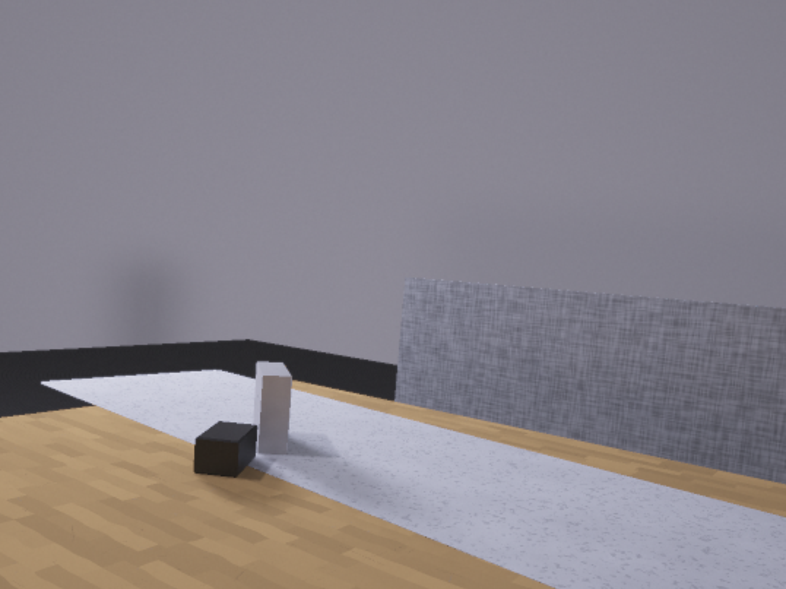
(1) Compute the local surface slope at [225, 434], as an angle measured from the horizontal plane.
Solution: Approximately 2°.
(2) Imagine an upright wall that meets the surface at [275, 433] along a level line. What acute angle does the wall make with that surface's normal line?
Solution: Approximately 90°.
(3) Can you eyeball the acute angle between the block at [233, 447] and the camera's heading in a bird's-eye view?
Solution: Approximately 2°.
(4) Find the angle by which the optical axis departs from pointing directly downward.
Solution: Approximately 88°.
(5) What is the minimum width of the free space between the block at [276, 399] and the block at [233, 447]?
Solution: Approximately 0.011 meters.
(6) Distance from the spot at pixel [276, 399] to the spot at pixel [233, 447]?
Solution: Approximately 0.074 meters.
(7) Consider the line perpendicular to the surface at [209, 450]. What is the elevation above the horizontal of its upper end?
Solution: Approximately 0°.
